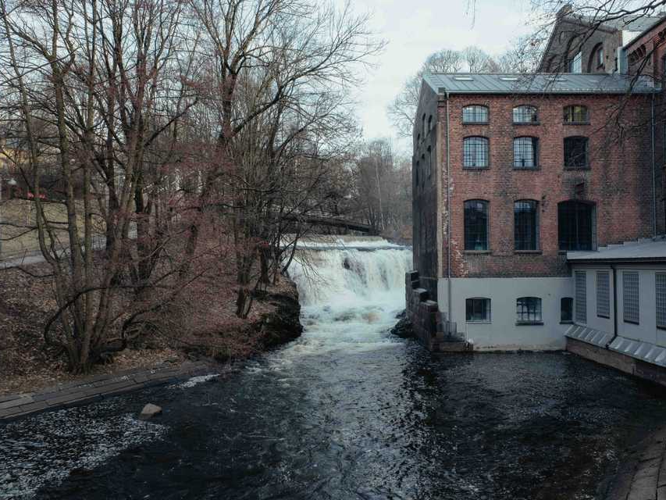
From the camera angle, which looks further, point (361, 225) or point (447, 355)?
point (361, 225)

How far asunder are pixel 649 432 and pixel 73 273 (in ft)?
40.8

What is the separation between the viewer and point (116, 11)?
12346 millimetres

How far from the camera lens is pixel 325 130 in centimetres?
1882

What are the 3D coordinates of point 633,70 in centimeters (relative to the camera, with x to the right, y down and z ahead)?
(1132, -674, 1960)

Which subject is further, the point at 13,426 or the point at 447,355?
the point at 447,355

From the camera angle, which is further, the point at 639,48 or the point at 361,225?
the point at 361,225

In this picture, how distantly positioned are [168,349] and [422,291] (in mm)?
10036

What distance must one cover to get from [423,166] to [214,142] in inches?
374

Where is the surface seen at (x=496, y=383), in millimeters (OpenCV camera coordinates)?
(4308, 3496, 13752)

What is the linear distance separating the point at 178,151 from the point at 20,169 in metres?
3.56

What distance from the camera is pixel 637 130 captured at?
9375mm

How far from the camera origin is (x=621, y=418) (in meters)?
10.5

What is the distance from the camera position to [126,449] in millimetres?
8876

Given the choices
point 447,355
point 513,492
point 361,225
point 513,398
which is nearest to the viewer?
point 513,492

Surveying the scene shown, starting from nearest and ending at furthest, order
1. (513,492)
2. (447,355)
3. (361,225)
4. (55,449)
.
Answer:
(513,492) < (55,449) < (447,355) < (361,225)

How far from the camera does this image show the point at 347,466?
332 inches

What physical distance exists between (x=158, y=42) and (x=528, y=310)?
14.5 metres

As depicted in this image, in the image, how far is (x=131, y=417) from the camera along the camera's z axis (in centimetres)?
1049

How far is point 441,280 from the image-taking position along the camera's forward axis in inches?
725

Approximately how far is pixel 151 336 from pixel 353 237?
85.3 ft

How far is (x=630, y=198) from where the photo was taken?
1857cm

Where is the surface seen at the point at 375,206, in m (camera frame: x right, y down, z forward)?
(3.92, -4.02, 48.81)
